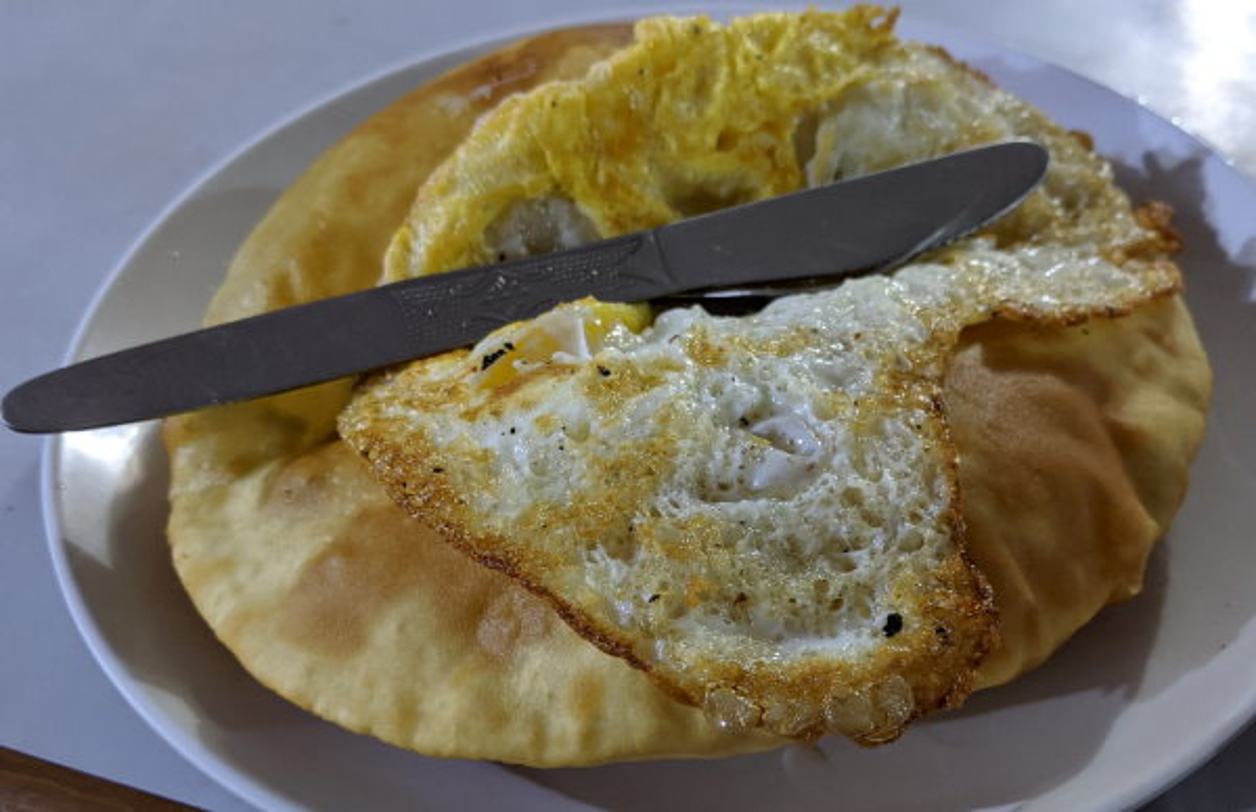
Measure longest side of the egg yolk near (555, 337). Roughly is fine. Tell me briefly.
around 0.03 metres

Next: overall length of the golden fried bread near (459, 614). Roughly is fine. Tell me briefly.
Best guess, 0.19 metres.

